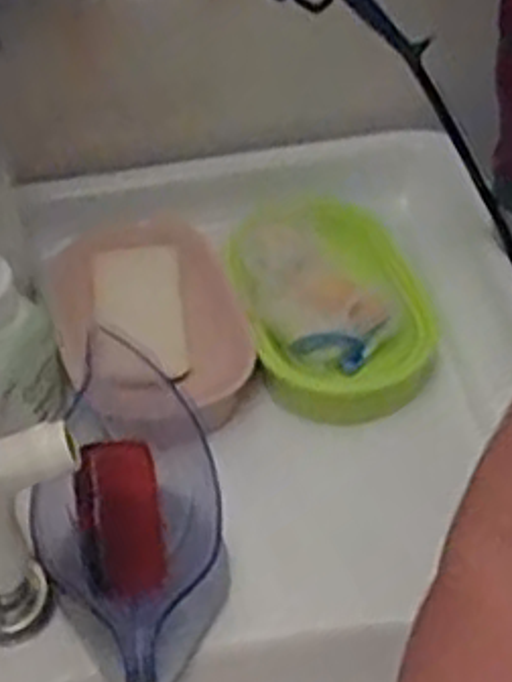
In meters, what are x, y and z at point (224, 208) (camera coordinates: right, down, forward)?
(-0.021, -0.087, 0.751)

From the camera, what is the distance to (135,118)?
72.3cm

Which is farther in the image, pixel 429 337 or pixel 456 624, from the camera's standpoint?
pixel 429 337

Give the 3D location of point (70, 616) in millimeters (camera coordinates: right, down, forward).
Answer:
(-98, 145, 605)

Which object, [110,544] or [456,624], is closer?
[456,624]

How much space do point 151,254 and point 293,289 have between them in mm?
104

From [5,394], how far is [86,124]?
18.2 centimetres

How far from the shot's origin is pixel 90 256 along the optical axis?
724 mm

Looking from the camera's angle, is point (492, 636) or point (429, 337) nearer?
point (492, 636)

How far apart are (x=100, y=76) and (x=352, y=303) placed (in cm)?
20.1

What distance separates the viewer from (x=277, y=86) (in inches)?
30.56

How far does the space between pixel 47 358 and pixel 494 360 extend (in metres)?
0.263

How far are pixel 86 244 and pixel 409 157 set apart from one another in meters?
0.216

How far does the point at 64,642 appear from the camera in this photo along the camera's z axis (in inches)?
23.62

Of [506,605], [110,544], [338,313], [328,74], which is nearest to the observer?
[506,605]

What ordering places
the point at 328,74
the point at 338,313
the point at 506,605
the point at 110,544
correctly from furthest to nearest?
the point at 328,74
the point at 338,313
the point at 110,544
the point at 506,605

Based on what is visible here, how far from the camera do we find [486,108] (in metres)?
0.745

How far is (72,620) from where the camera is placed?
23.78 inches

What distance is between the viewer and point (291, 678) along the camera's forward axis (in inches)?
24.42

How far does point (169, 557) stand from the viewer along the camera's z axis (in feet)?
1.857

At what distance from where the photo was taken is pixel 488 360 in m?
0.693

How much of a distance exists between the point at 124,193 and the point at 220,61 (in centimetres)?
10.5

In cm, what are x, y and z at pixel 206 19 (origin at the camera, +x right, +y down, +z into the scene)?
(-3.0, -19.7, 69.8)
